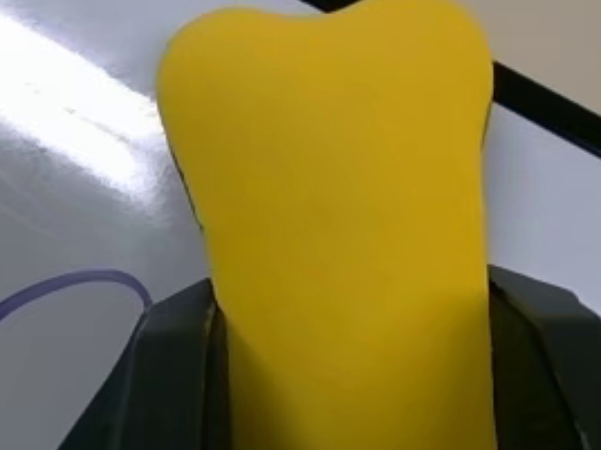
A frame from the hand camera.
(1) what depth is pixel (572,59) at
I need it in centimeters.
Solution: 12.7 cm
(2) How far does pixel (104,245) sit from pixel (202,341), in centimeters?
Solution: 4.4 cm
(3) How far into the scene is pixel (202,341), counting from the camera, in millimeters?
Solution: 81 mm
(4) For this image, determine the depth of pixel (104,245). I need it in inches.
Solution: 4.7 in
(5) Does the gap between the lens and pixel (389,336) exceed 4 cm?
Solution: Yep
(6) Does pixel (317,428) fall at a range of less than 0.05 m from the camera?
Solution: Nope
